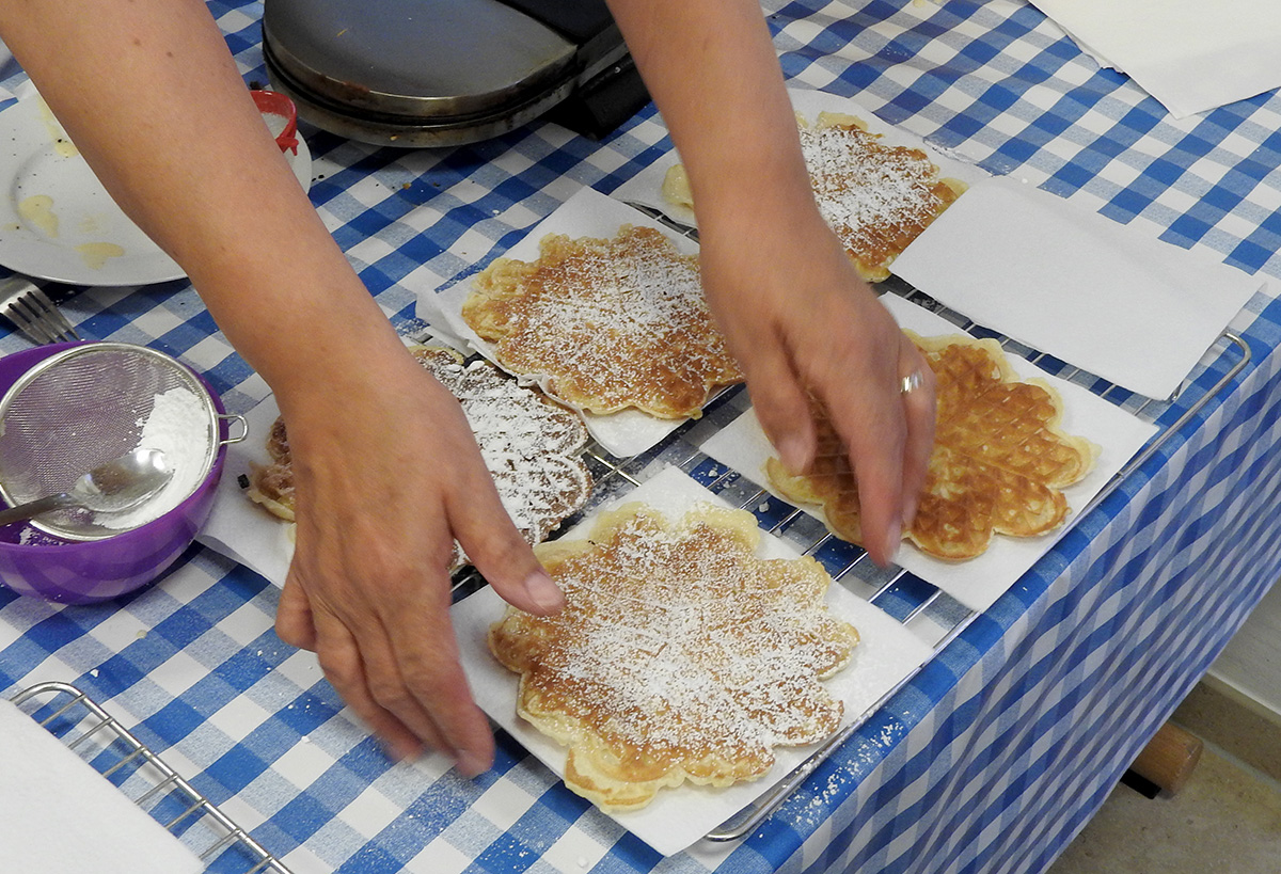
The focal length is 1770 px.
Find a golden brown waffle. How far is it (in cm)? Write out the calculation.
Pixel: (674, 655)
Opposite edges: (502, 663), (856, 632)
Span in pixels = √((856 - 502)² + (663 - 632)²) = 355 px
True span ≈ 17.5 cm
Distance from the camera = focal length × true span / span in pixels = 1770 × 17.5 / 355 = 87.3 cm
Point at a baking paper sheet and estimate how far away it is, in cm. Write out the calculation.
Pixel: (692, 803)
Opposite edges: (473, 690), (930, 652)
Span in pixels = √((930 - 473)² + (690 - 652)²) = 459 px
True span ≈ 22.5 cm
Distance from the camera = focal length × true span / span in pixels = 1770 × 22.5 / 459 = 86.8 cm
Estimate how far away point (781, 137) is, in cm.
94.0
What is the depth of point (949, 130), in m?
1.234
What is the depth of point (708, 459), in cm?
99.8
